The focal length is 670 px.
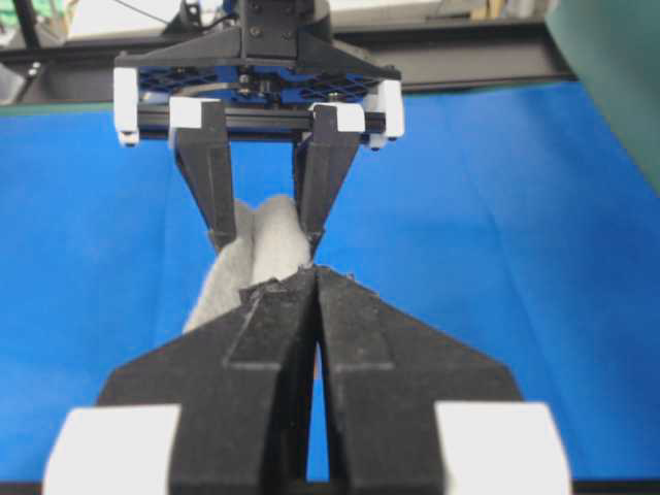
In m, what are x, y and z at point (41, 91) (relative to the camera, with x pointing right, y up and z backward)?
(-0.336, 0.196, -0.791)

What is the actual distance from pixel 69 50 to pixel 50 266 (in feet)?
1.371

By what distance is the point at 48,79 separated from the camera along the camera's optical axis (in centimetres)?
81.2

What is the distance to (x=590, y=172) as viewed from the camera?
2.142 feet

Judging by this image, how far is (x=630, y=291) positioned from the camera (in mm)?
526

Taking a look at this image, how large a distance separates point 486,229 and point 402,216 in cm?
7.4

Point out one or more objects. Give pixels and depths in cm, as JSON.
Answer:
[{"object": "sponge", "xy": [232, 279], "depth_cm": 32.2}, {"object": "black frame rail", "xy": [464, 67], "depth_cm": 82.9}]

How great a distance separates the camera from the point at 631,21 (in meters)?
0.693

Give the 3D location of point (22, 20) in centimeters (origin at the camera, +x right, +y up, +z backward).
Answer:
(-38.4, 30.1, -84.7)

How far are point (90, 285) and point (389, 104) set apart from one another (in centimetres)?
30.2

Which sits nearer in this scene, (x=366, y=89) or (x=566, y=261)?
(x=366, y=89)

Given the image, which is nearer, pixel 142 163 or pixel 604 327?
pixel 604 327

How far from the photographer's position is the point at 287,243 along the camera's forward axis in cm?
34.0

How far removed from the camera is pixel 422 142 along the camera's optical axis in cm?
69.7

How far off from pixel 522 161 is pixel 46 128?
19.79 inches

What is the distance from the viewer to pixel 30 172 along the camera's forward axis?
0.660 meters

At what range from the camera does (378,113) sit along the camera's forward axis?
36.0 cm

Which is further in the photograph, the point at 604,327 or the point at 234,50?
the point at 604,327
